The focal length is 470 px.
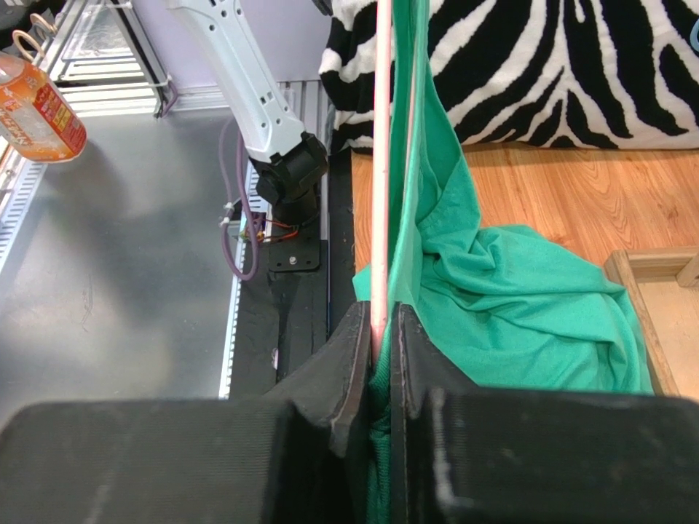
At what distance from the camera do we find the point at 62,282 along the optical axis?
2.238 ft

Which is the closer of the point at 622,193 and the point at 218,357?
the point at 218,357

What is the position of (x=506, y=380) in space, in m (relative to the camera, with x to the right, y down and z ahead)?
(0.133, 0.101, 0.389)

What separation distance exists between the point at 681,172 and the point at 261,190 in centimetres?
63.1

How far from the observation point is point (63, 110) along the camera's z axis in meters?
0.762

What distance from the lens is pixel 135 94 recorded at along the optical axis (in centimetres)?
89.2

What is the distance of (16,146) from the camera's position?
2.502ft

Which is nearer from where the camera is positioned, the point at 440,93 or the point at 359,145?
the point at 440,93

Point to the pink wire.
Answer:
(382, 164)

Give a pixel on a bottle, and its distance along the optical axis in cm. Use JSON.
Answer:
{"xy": [23, 104], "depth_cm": 69.9}

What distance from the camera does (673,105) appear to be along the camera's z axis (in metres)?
0.632

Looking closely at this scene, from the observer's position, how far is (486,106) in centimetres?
64.4

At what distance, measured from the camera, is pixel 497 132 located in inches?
26.85

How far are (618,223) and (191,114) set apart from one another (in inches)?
28.72

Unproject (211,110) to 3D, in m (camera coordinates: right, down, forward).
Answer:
(-0.245, -0.272, 0.854)

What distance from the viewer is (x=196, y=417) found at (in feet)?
0.112

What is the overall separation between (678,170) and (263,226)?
2.102ft

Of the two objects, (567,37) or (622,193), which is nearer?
(567,37)

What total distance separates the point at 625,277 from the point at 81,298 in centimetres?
71.2
